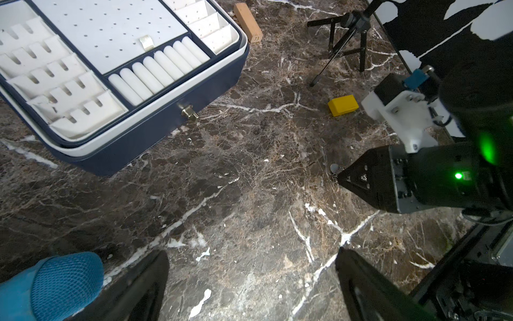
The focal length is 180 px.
L/R of the box seen at (166, 122) w.r.t. gripper - Left
L/R of the yellow block seen at (344, 104) w.r.t. gripper - Right
the yellow block seen at (344, 104) approach-axis distance ahead of gripper - 28.8 cm
